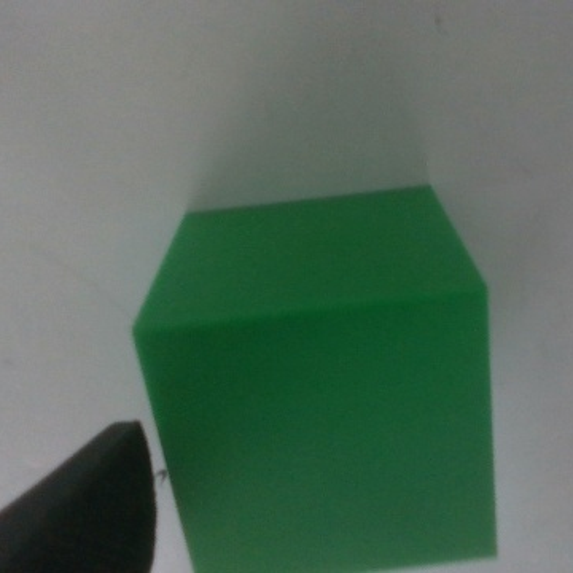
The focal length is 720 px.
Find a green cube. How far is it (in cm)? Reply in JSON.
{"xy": [312, 323], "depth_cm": 9.9}
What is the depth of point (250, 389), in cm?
10.2
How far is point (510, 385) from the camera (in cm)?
16.1
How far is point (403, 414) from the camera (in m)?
0.11
